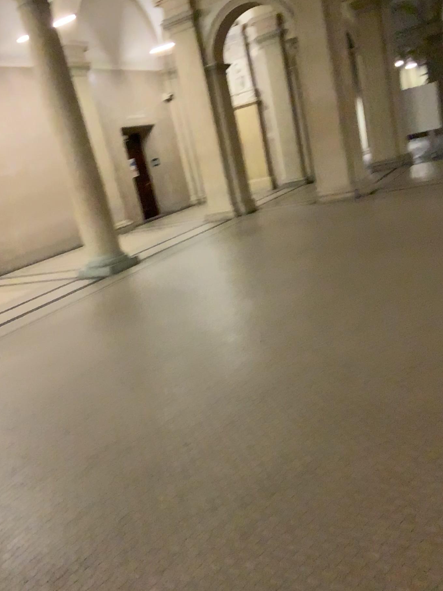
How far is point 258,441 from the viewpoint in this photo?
258 centimetres

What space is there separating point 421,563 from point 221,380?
6.10 ft

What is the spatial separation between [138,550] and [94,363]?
240 cm

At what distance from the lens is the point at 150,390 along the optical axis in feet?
11.4

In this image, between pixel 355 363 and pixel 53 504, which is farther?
pixel 355 363

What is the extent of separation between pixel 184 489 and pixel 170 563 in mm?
426

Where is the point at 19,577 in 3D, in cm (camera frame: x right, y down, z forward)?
(-78, 109, 201)

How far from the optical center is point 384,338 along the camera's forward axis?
3458mm

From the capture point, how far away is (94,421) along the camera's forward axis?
10.5 ft

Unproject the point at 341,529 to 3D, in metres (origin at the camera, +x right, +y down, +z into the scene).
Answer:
(0.43, 0.85, 1.89)

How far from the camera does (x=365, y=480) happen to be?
2121mm

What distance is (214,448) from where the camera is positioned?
260cm

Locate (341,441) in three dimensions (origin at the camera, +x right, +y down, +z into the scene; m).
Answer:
(0.56, 0.68, 2.42)

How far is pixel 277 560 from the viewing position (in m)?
1.81

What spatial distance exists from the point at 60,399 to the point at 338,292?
8.19ft

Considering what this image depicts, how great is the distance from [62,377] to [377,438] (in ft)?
8.53

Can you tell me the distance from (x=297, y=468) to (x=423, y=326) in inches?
66.4

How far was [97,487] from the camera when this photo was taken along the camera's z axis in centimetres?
249

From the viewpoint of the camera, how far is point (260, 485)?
88.2 inches
